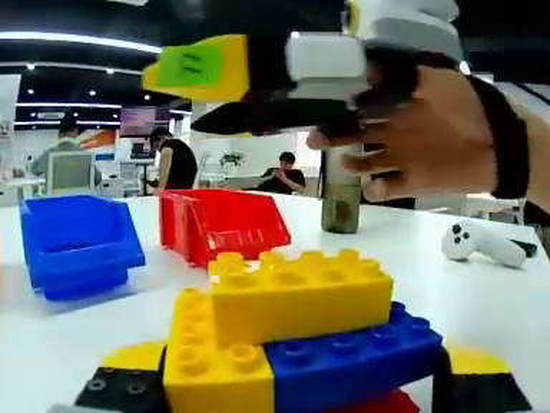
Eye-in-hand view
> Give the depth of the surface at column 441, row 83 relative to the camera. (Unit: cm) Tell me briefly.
Roughly 14.3 centimeters from the viewpoint.
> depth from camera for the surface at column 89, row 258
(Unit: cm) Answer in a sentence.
I'd say 22.7 centimeters.
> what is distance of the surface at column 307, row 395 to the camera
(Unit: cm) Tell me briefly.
Estimated at 8.0 centimeters.
